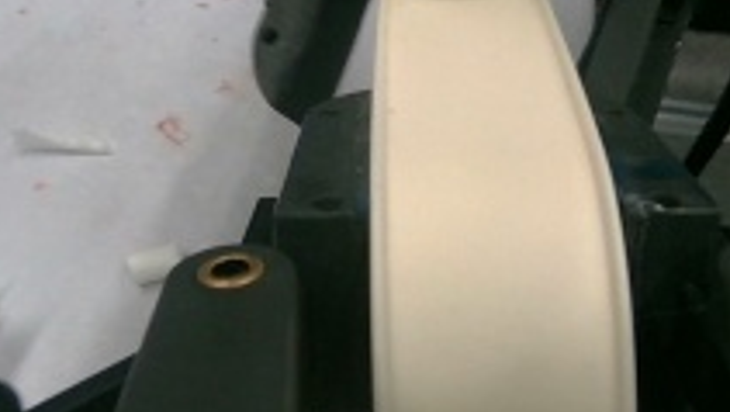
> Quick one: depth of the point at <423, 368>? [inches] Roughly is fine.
Around 3 inches.
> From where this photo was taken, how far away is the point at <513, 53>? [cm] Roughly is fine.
Roughly 10 centimeters from the viewpoint.
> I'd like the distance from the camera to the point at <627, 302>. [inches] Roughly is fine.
3 inches, roughly.
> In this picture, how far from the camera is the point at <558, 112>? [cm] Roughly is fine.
The depth is 9 centimeters.
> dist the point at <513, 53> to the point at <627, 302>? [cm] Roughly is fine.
Somewhere around 4 centimeters.
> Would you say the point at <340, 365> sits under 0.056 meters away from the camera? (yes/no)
No
